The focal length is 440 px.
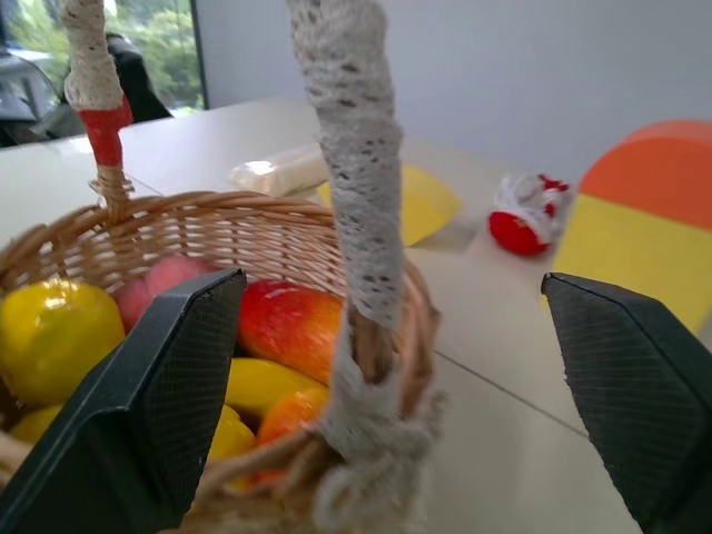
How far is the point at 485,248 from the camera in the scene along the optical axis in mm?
416

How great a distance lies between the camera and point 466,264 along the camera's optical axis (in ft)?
1.286

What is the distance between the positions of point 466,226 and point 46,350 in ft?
1.226

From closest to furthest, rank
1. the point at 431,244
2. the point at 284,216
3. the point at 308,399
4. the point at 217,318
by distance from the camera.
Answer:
the point at 217,318 < the point at 308,399 < the point at 284,216 < the point at 431,244

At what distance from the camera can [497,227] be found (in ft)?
1.351

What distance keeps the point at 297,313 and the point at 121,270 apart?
0.103 meters

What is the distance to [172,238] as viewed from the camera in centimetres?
25.9

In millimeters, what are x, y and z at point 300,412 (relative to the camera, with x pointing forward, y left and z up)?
(172, 19, -57)

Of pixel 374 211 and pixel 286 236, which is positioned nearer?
pixel 374 211

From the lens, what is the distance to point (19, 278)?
199mm

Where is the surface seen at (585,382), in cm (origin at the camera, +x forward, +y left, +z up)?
(8.3, -4.5, -2.2)

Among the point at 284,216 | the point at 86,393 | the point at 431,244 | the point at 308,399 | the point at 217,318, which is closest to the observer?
the point at 86,393

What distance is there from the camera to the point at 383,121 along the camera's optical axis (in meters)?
0.084

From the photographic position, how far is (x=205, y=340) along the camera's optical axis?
7.8 cm

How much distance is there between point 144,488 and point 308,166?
0.481m

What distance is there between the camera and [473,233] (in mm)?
442

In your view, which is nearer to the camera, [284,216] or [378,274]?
[378,274]

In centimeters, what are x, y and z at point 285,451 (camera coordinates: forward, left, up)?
(10.9, 1.6, -4.6)

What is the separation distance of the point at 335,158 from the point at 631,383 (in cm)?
6.5

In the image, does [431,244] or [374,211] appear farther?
[431,244]

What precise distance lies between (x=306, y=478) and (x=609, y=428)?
7.0 cm

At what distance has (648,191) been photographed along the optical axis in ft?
0.916

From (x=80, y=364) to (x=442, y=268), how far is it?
28.0cm
